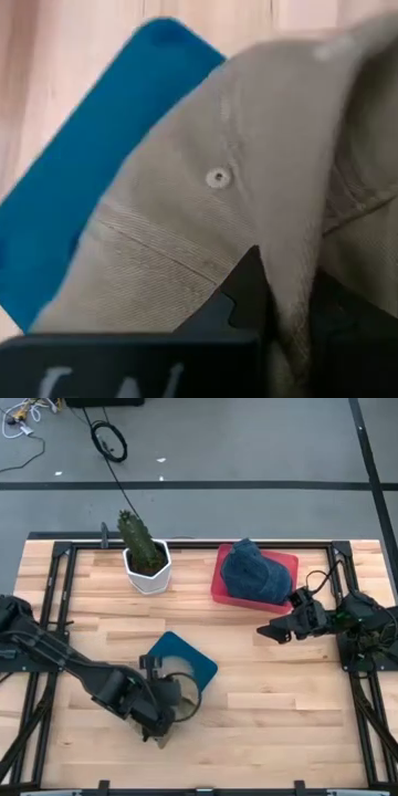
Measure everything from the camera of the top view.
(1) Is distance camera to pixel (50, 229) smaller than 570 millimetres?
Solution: yes
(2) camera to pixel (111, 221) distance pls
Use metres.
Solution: Around 0.132 metres.
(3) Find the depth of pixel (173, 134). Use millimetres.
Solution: About 134 millimetres from the camera.
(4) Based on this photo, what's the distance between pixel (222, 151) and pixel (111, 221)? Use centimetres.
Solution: My estimate is 4.7 centimetres.
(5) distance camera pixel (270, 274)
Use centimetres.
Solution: Estimated at 8.3 centimetres.
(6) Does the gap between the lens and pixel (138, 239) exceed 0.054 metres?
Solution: yes
